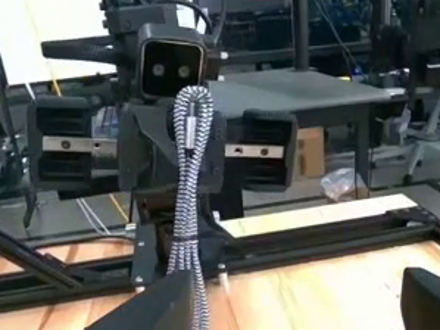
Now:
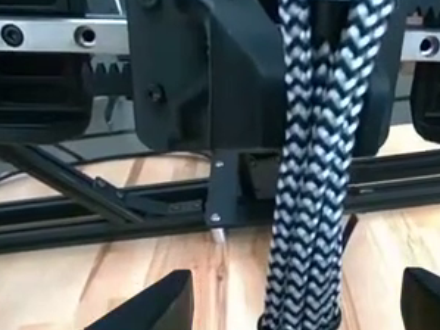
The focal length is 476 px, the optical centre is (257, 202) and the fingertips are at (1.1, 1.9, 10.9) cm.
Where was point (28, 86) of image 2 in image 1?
[64, 165]
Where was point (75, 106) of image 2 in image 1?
[82, 174]
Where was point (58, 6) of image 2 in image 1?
[82, 132]
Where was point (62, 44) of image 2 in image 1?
[86, 148]
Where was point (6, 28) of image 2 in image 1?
[63, 141]
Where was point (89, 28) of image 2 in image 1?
[97, 142]
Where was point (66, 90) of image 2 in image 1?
[80, 167]
